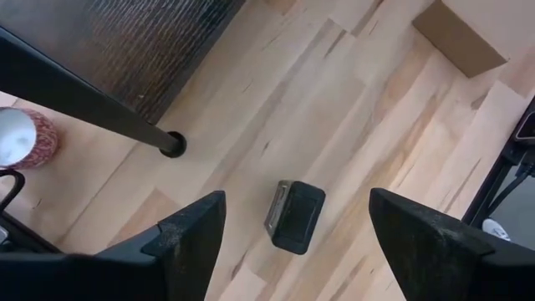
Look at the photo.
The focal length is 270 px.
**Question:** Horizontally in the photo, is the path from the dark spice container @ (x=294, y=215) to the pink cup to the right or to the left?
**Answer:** left

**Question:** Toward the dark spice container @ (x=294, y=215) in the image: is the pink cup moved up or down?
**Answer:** down

